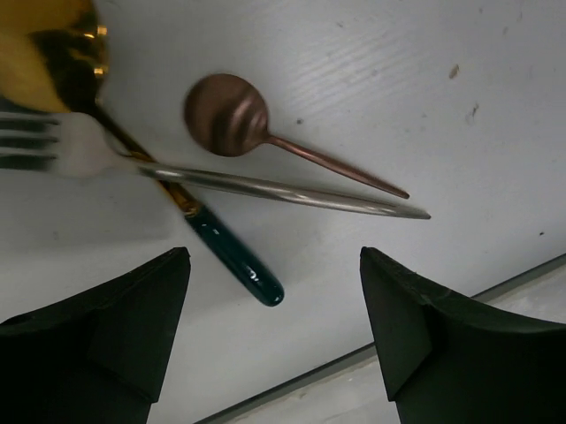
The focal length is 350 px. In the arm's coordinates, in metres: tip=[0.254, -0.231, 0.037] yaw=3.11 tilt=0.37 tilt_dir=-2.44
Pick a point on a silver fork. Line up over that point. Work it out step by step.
Silver fork: at (65, 145)
Going straight down, the gripper lands at: (260, 223)
Offset right in the image ≈ -0.066 m
Offset up in the image ≈ 0.053 m
Image right, in the arm's axes = (cos(yaw), sin(yaw)) = (cos(3.11), sin(3.11)) = (-1.000, 0.032)
Image up, in the arm's axes = (-sin(yaw), cos(yaw)) = (-0.032, -1.000)
Move = offset right * image right + offset up * image up = -0.066 * (-1.000, 0.032) + 0.053 * (-0.032, -1.000) = (0.064, -0.055) m
Goal = tip + move = (0.254, -0.231) + (0.064, -0.055) = (0.318, -0.286) m
Distance to move = sqrt(0.064^2 + (-0.055)^2) = 0.084 m
Already lined up (within 0.02 m)? 0.084 >= 0.02, so no
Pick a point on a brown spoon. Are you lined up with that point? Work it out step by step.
Brown spoon: at (226, 115)
Going straight down, the gripper lands at: (260, 223)
Offset right in the image ≈ -0.011 m
Offset up in the image ≈ 0.057 m
Image right, in the arm's axes = (cos(yaw), sin(yaw)) = (cos(3.11), sin(3.11)) = (-1.000, 0.032)
Image up, in the arm's axes = (-sin(yaw), cos(yaw)) = (-0.032, -1.000)
Move = offset right * image right + offset up * image up = -0.011 * (-1.000, 0.032) + 0.057 * (-0.032, -1.000) = (0.009, -0.057) m
Goal = tip + move = (0.254, -0.231) + (0.009, -0.057) = (0.263, -0.288) m
Distance to move = sqrt(0.009^2 + (-0.057)^2) = 0.058 m
Lined up (within 0.02 m)? 0.058 >= 0.02, so no
